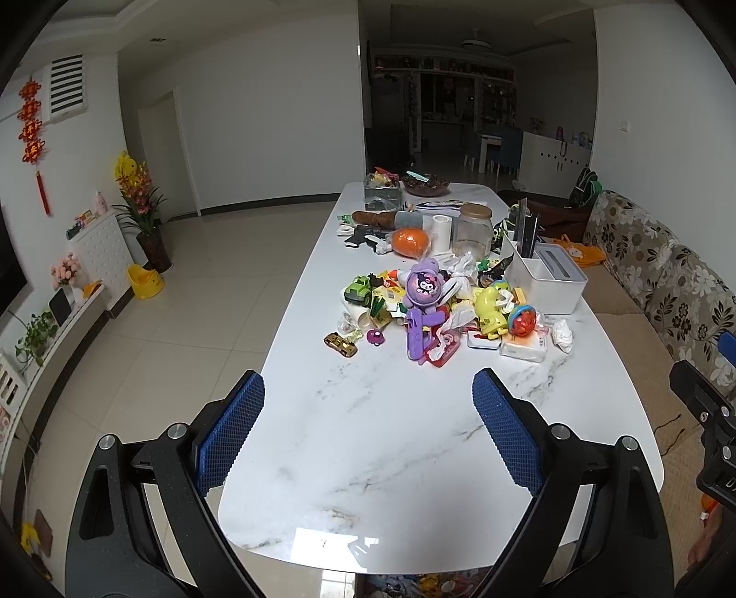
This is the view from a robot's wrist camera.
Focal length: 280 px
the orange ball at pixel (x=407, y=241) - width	10.6cm
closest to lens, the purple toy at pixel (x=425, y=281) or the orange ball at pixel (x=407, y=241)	The purple toy
